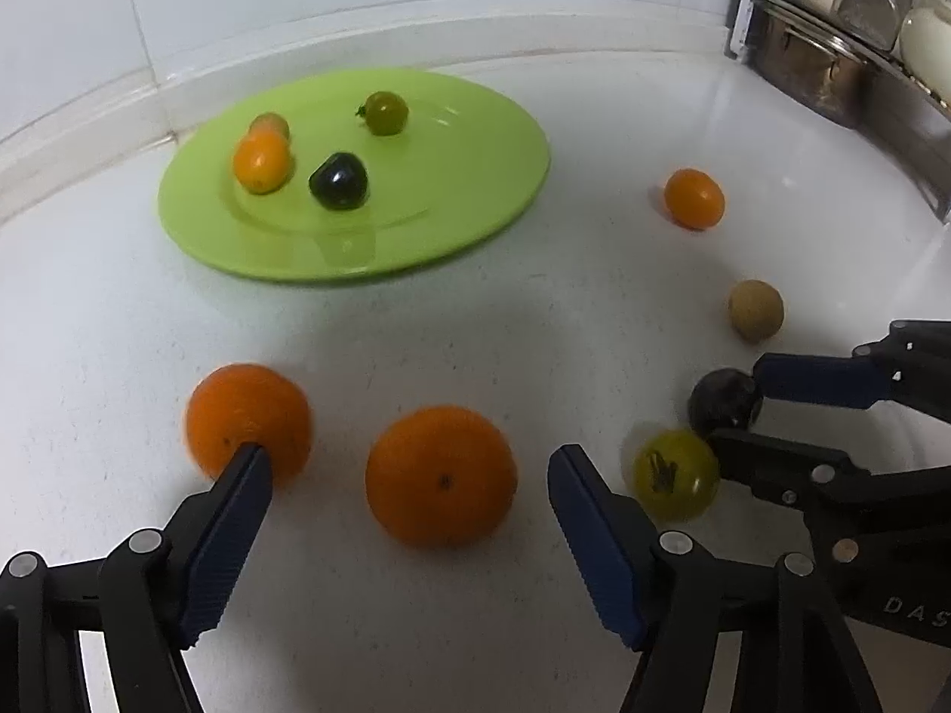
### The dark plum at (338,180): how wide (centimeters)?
I'd put it at 2.8cm.

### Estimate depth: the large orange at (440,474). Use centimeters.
That's 11.1cm.

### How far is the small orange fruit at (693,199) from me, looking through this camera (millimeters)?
Around 201mm.

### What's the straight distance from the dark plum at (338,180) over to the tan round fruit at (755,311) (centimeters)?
The distance is about 19.7cm.

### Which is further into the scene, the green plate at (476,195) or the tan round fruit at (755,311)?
Probably the green plate.

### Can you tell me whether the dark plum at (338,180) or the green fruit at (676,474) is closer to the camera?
The closer one is the green fruit.

